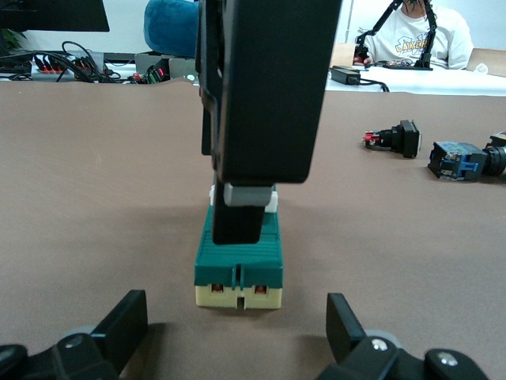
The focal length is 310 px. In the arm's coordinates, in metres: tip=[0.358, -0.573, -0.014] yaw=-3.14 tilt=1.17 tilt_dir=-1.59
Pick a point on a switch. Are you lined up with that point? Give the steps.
Switch: pixel (239, 265)
Where the gripper would land, going straight down: (236, 309)
Error right in the picture: about 0.001 m
Error up in the picture: about -0.003 m
Picture right, in the arm's axes = (cos(yaw), sin(yaw)) = (cos(-3.14), sin(-3.14)) = (-1.000, -0.002)
Picture up, in the arm's axes = (-sin(yaw), cos(yaw)) = (0.002, -1.000)
Move = error right * picture right + error up * picture up = 0.001 * (-1.000, -0.002) + (-0.003) * (0.002, -1.000) = (-0.001, 0.003) m
Target = tip + move = (0.358, -0.573) + (-0.001, 0.003) = (0.357, -0.570) m
Distance to move = sqrt((-0.001)^2 + 0.003^2) = 0.003 m
Lined up (within 0.02 m)? 0.003 < 0.02, so yes
